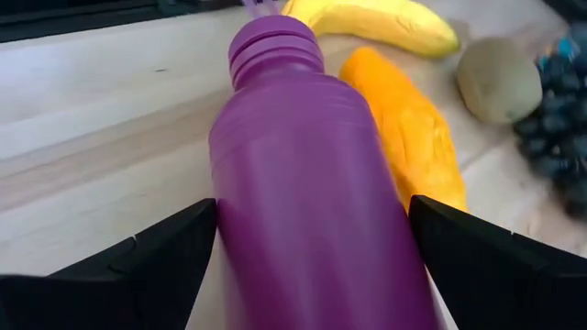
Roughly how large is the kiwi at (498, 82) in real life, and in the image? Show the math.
Real span ≈ 6.6 cm
Opposite edges: (487, 37), (509, 123)
Span in pixels = √((509 - 487)² + (123 - 37)²) = 89 px
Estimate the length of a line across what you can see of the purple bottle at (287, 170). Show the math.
Real span ≈ 5.9 cm
Opposite edges: (213, 180), (384, 159)
Span in pixels = √((384 - 213)² + (180 - 159)²) = 172 px
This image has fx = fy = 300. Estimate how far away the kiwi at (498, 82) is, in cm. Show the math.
Depth = focal length × real span / span in pixels = 300 × 6.6 / 89 = 22.2 cm
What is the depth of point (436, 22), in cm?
23.4
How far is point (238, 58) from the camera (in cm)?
12.3
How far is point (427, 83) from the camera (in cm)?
23.7
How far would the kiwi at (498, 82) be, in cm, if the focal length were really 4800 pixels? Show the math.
Depth = focal length × real span / span in pixels = 4800 × 6.6 / 89 = 356.0 cm
